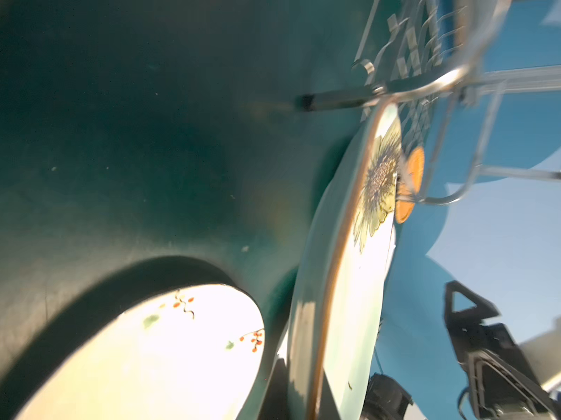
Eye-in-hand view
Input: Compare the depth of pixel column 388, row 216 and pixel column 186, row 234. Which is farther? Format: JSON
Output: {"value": "pixel column 186, row 234"}
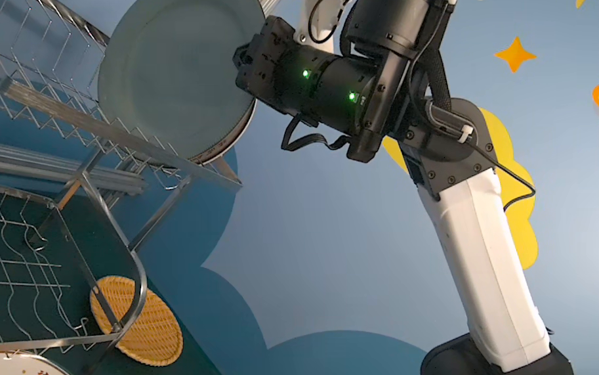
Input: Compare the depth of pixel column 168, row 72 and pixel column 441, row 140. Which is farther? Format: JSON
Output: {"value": "pixel column 168, row 72"}
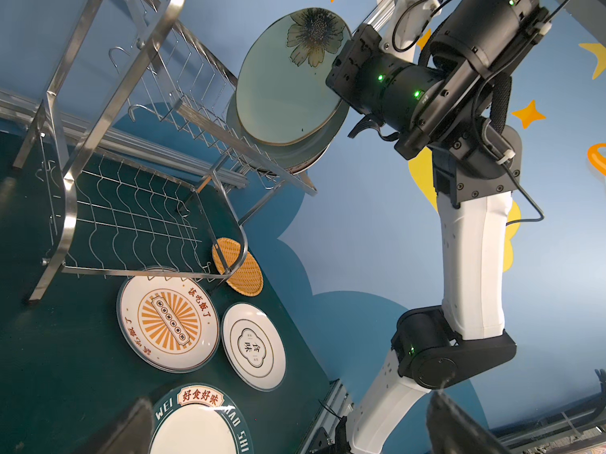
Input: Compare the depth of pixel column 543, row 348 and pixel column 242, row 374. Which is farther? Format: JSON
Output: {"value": "pixel column 543, row 348"}
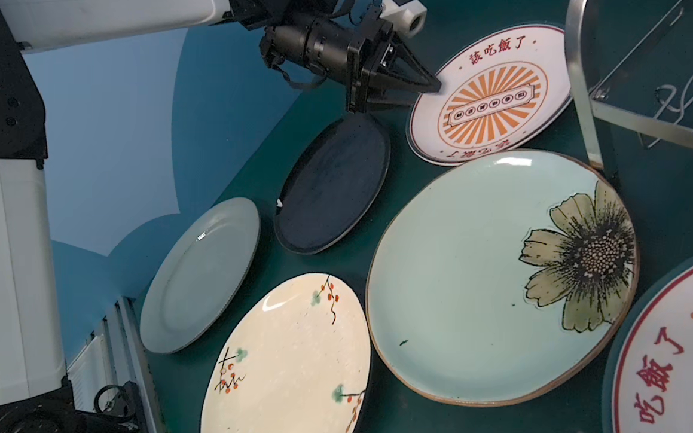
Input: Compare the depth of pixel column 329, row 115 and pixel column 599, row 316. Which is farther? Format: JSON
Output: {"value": "pixel column 329, row 115"}
